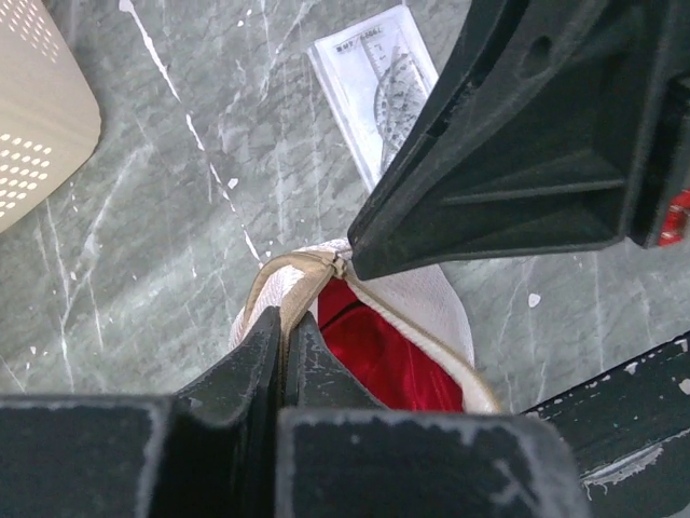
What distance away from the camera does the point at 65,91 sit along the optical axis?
28.9 cm

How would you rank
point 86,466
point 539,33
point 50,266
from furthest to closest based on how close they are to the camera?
point 50,266
point 539,33
point 86,466

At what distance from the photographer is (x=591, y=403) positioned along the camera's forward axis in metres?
0.361

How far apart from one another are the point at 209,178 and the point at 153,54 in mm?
105

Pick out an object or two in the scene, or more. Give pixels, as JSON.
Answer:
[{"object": "bra", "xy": [389, 362]}]

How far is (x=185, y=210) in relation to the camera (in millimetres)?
350

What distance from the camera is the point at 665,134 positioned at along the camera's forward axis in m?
0.115

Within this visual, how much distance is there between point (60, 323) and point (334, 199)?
0.235 meters

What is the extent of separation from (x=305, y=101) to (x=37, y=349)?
0.935 ft

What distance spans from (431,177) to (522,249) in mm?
41

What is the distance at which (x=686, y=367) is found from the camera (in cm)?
36.3

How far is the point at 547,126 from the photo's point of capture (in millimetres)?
129

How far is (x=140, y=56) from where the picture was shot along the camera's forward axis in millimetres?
347

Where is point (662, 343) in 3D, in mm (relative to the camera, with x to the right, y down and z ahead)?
(237, 64, 363)

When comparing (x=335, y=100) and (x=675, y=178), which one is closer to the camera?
(x=675, y=178)

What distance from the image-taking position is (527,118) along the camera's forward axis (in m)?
0.125

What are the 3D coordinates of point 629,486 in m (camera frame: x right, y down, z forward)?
(0.211, 0.169, 0.358)

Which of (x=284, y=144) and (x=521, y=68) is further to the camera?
(x=284, y=144)
